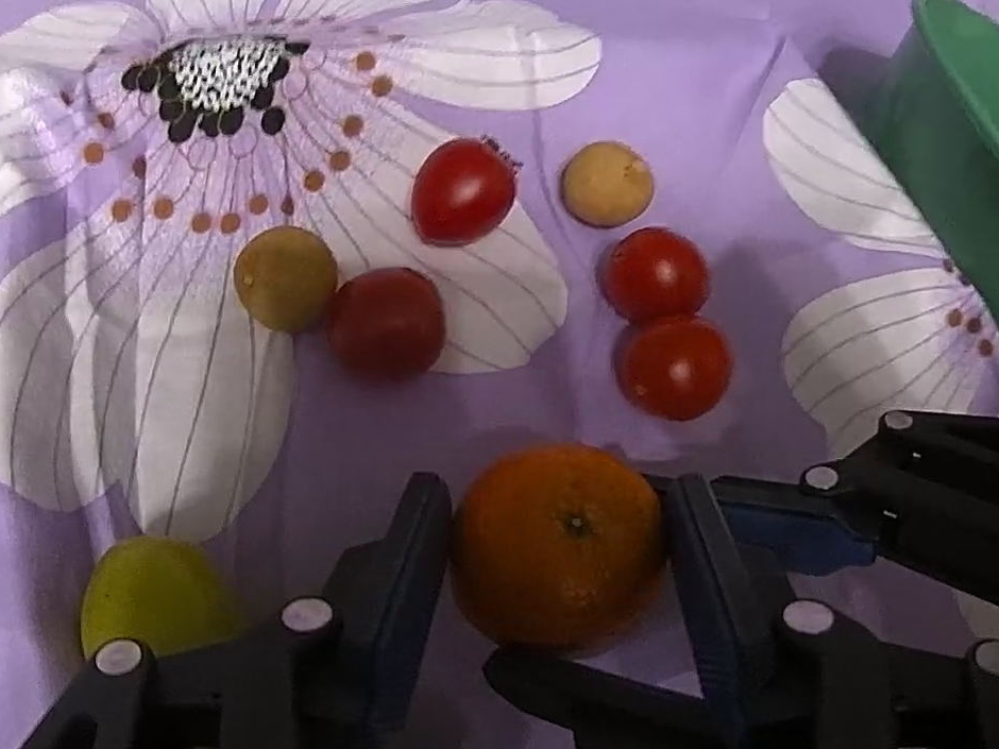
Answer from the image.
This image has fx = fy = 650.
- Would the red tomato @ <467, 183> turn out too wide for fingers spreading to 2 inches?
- no
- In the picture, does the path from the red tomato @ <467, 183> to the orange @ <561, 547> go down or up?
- down
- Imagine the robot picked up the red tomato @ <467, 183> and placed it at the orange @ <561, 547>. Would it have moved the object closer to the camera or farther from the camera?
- closer
